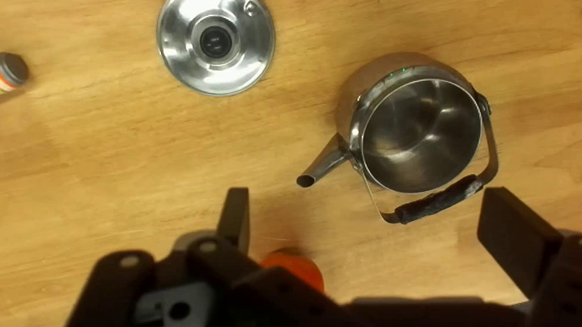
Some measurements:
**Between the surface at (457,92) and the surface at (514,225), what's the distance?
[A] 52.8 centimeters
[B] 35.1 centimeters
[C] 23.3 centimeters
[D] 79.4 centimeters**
[C]

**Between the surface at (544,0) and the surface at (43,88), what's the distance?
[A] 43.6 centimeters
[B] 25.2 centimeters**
[A]

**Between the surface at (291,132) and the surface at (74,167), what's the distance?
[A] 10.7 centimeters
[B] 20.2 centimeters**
[B]

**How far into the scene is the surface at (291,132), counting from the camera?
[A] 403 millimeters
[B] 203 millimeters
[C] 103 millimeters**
[A]

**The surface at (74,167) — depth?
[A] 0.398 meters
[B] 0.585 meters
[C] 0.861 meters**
[A]

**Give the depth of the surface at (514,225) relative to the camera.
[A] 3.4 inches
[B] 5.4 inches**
[B]

